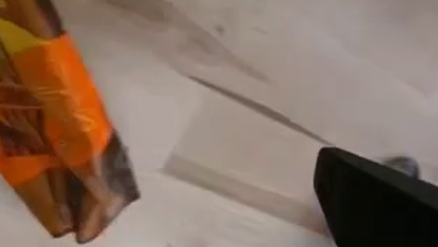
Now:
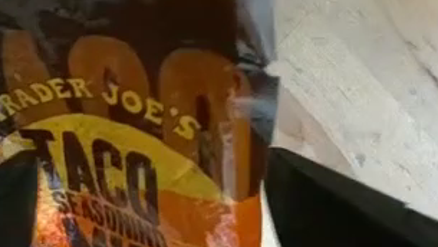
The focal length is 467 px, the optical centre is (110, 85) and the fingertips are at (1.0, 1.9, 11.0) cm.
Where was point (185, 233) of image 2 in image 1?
[38, 81]
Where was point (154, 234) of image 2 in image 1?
[27, 93]
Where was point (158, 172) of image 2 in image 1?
[3, 41]
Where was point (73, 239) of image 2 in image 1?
out of view
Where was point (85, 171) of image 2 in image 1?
out of view
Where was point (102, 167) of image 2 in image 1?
out of view
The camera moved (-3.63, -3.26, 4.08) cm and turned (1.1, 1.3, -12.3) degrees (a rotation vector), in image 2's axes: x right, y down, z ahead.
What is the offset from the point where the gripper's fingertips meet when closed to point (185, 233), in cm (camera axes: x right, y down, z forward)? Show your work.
Same point in image 1: (38, 81)
Lens distortion: small
Without the rotation = (38, 81) rotated by (-1.1, -1.3, 12.3) degrees = (29, 73)
Parallax in y = 73 - 233 = -160 px
Pixels from centre = 73 - 85 = -12 px
Depth = (focal length * move down - pixels from centre * move ahead) / parallax = (467 * (-3.26) - (-12) * 4.08) / (-160) = (-1522.42 - (-48.96)) / (-160) = -1473.46 / (-160) = 9.2 cm
Right of the camera = (x - centre x) * depth / focal length = (185 - 110) * 9.2 / 467 = 1.5 cm
Down from the camera = (y - centre y) * depth / focal length = (233 - 85) * 9.2 / 467 = 2.9 cm
From the fingertips = (right, down, depth) - fingertips = (1.5, 2.9, 9.2) - (1.0, 1.9, 11.0) = (0.5, 1.0, -1.8) cm
Is that point where the fingertips would close? yes
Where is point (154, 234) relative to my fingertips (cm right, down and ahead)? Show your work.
Same point in image 1: (27, 93)
Lens distortion: small
Without the rotation = (27, 93) rotated by (-1.1, -1.3, 12.3) degrees = (15, 83)
Parallax in y = 83 - 234 = -151 px
Pixels from centre = 83 - 85 = -2 px
Depth = (focal length * move down - pixels from centre * move ahead) / parallax = (467 * (-3.26) - (-2) * 4.08) / (-151) = (-1522.42 - (-8.16)) / (-151) = -1514.26 / (-151) = 10.0 cm
Right of the camera = (x - centre x) * depth / focal length = (154 - 110) * 10.0 / 467 = 0.9 cm
Down from the camera = (y - centre y) * depth / focal length = (234 - 85) * 10.0 / 467 = 3.2 cm
From the fingertips = (right, down, depth) - fingertips = (0.9, 3.2, 10.0) - (1.0, 1.9, 11.0) = (-0.1, 1.3, -1.0) cm
Is that point where the fingertips would close? yes
